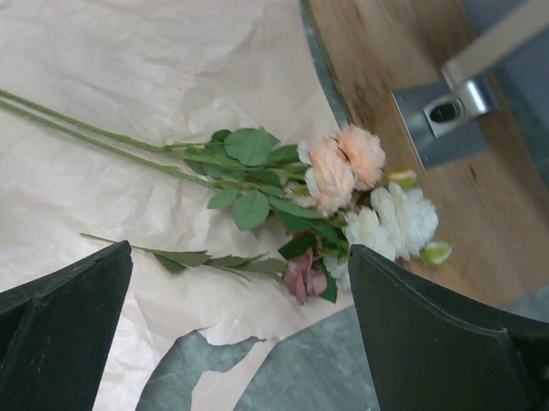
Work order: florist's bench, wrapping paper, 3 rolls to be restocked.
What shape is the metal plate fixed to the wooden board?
It is a flat plate with straight edges, roughly rectangular.

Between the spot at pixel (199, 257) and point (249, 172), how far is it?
I'd say 3.6 in.

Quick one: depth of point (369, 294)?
Roughly 4.8 in from the viewpoint.

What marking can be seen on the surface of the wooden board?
It has a visible wood grain with darker brown streaks.

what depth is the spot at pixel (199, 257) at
Estimated at 13.3 in.

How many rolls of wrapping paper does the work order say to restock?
3 rolls

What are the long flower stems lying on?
They are lying on a large sheet of pale, wrinkled paper.

